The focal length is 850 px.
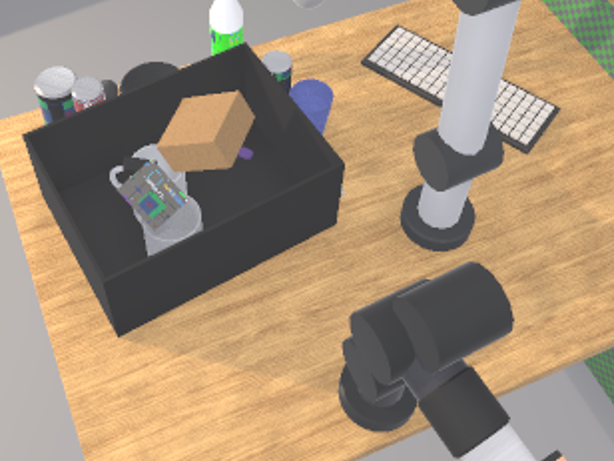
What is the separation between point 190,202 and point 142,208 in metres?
0.09

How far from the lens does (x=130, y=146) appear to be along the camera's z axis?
1.44 m

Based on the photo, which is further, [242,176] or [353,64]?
[353,64]

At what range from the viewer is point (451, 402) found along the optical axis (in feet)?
3.02

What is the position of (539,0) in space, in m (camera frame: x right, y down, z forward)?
(0.486, -0.479, 1.751)

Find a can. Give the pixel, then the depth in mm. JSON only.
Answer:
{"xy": [54, 92], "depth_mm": 1406}

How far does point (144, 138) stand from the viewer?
1.45m

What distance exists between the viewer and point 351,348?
3.724ft

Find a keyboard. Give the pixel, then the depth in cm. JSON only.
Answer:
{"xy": [427, 80], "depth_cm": 159.0}

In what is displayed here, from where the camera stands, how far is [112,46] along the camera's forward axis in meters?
2.60

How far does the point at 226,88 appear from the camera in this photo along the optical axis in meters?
1.47

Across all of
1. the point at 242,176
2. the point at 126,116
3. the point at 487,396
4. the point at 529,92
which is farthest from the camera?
the point at 529,92

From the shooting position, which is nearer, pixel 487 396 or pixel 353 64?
pixel 487 396

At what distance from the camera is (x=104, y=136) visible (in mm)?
1383

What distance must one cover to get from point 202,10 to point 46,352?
123.6cm

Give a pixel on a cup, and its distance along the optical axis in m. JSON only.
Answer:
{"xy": [311, 100], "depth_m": 1.498}

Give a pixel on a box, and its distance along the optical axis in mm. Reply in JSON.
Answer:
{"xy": [152, 194], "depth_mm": 1261}

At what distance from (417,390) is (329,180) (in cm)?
43.7

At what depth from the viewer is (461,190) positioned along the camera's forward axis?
1307 mm

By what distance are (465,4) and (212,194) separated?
23.42 inches

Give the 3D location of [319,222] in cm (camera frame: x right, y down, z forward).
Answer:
(2.1, -1.4, 138.6)
